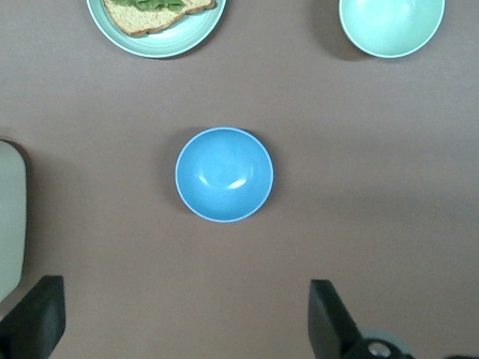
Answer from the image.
### is the blue bowl at (225, 173) thinner than 0.08 meters across
A) No
B) Yes
A

### From this vantage point, how far off is the green bowl at (392, 1)?
A) 0.58 meters
B) 0.27 meters
C) 1.24 meters
D) 2.67 meters
A

